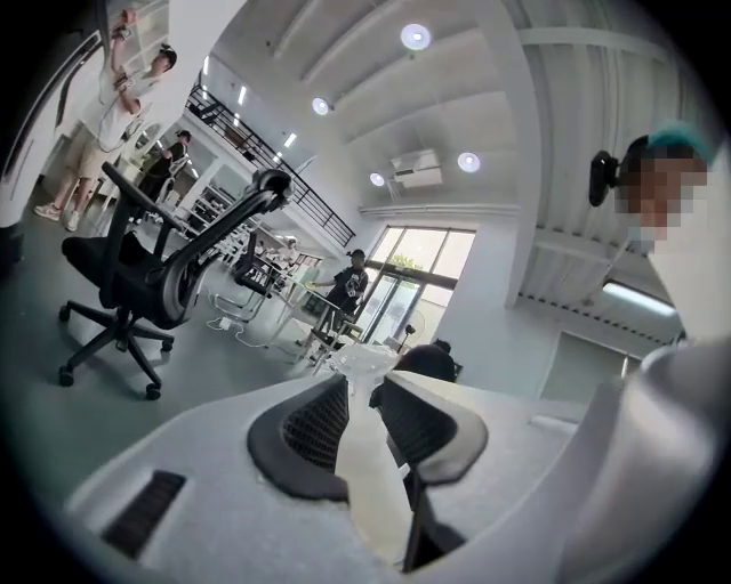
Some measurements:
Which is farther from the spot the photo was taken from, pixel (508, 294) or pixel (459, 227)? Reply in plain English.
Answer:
Probably pixel (459, 227).
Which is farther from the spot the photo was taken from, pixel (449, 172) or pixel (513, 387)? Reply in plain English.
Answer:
Probably pixel (449, 172).
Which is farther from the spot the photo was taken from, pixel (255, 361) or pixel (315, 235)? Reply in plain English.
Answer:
Probably pixel (315, 235).
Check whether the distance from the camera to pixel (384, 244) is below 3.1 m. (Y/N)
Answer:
N.
